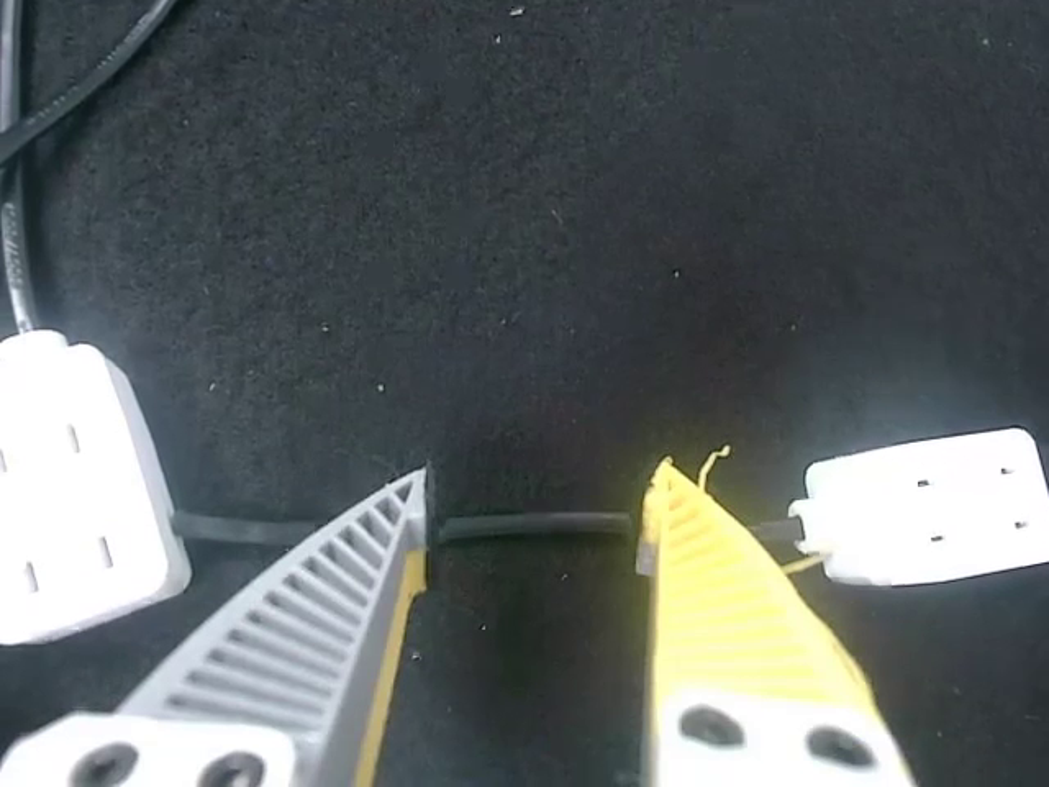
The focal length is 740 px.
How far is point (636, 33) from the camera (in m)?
0.219
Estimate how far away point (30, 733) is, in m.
0.144
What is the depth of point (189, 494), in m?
0.161
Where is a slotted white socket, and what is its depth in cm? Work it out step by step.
Location: (928, 507)
Edge pixels: (908, 444), (933, 582)
Size in the image = √((933 - 908)² + (582 - 444)²) = 140 px
Actual size ≈ 3.1 cm
Depth = focal length · actual size / size in the image = 740 · 3.1 / 140 = 16.4 cm
